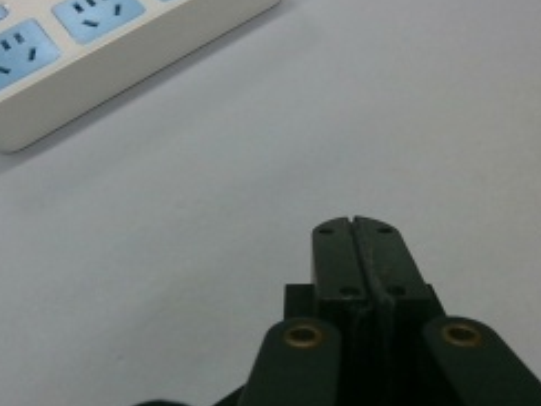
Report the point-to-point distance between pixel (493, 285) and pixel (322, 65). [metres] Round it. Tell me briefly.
Around 0.13m, point to point.
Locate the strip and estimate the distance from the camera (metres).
(98, 41), 0.22m
